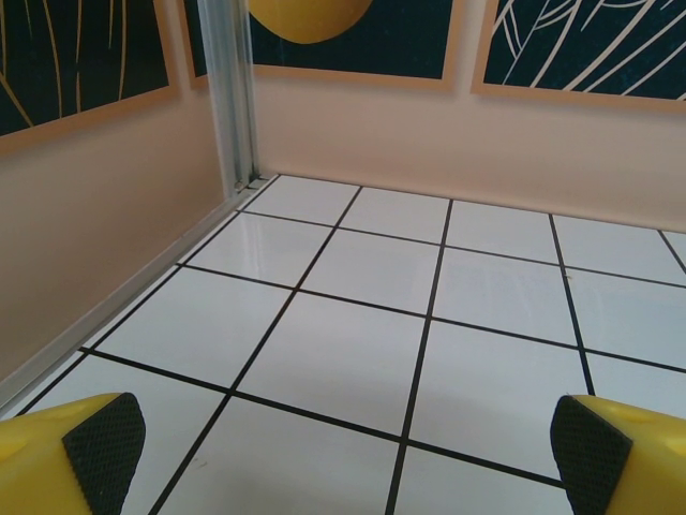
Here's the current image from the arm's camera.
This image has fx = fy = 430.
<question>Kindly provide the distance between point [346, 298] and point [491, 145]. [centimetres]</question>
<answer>Around 25.8 cm.</answer>
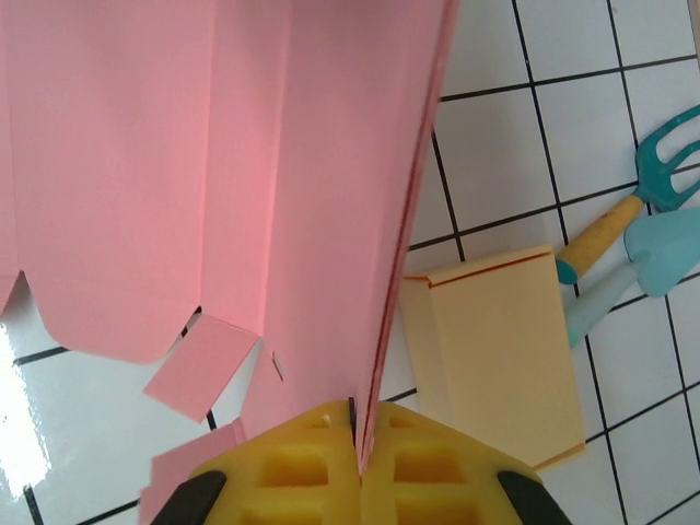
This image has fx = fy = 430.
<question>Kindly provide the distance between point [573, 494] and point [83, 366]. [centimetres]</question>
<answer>Around 38.2 cm.</answer>
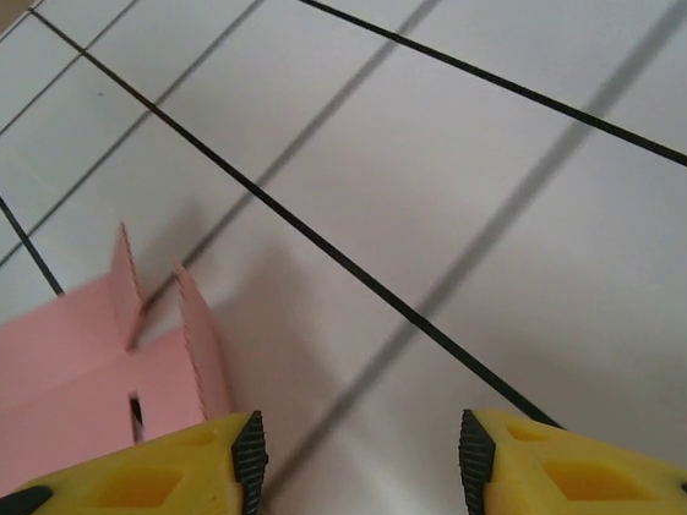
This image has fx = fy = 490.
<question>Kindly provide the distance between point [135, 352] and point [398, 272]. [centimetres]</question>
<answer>Around 11.8 cm.</answer>
